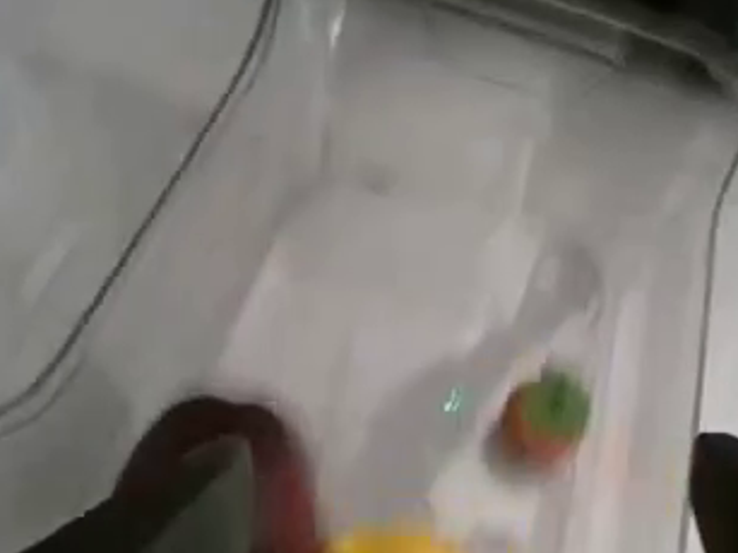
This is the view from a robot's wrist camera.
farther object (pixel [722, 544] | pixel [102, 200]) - Pixel [102, 200].
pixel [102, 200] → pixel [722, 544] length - 320 millimetres.
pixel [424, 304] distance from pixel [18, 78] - 230 millimetres.
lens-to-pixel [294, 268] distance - 353 millimetres.
